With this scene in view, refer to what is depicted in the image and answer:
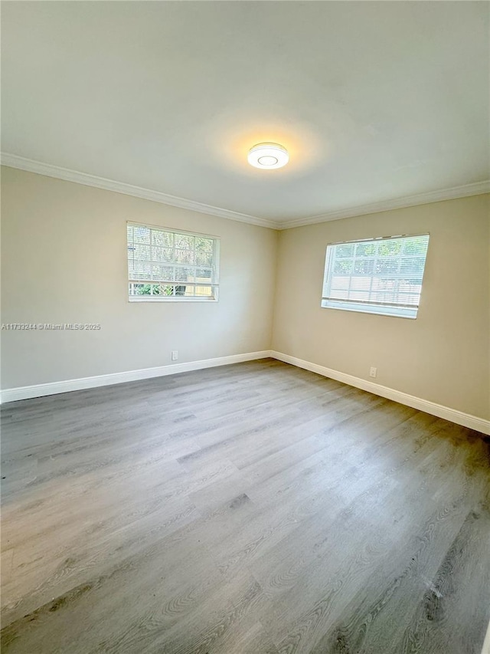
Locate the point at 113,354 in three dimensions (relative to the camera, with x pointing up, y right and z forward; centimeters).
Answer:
(-36, -172, 337)

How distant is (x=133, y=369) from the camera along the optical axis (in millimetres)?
3555

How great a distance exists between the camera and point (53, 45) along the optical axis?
126cm

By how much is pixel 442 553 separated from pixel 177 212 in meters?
4.10

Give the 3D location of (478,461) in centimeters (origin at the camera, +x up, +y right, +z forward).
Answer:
(-114, 198, 218)

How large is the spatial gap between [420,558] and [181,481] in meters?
1.46

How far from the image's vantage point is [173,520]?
1505mm

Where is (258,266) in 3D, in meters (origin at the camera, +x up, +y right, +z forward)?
(1.08, 0.24, 4.58)

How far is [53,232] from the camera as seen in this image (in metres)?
2.79

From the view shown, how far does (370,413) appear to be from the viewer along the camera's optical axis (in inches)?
115

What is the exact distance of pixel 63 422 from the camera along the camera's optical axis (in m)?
2.44

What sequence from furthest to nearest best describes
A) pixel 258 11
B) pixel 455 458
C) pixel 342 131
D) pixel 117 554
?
pixel 455 458 → pixel 342 131 → pixel 117 554 → pixel 258 11

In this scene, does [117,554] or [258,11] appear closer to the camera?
[258,11]

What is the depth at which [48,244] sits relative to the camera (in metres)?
2.78

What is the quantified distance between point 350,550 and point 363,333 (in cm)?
271

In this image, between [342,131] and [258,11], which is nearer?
[258,11]

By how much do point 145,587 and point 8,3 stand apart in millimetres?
2578

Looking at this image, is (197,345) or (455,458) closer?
(455,458)

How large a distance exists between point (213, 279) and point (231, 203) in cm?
114

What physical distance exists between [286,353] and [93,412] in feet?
10.5

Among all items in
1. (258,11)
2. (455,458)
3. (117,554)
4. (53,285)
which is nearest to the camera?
(258,11)

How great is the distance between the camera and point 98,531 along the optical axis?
1.42 metres

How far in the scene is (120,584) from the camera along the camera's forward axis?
1178 millimetres
